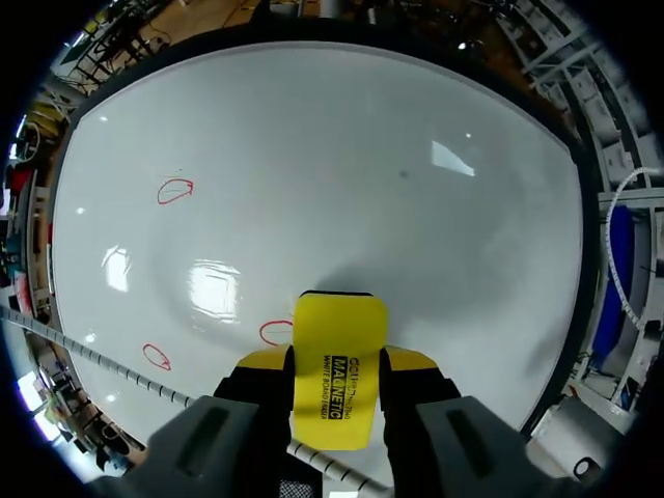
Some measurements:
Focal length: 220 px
Prompt: I'm wondering how far the surface at 408,100 is from the eraser at 339,322. Answer in millimetres.
Response: 174 mm

Prompt: Estimate depth: the eraser at 339,322. Answer in millimetres.
Response: 100 mm

Prompt: Depth estimate for the surface at 450,355, please. Answer in millimetres.
Response: 154 mm

Prompt: What's the distance from my viewpoint to the surface at 261,258 (millimetres)?
Response: 143 mm

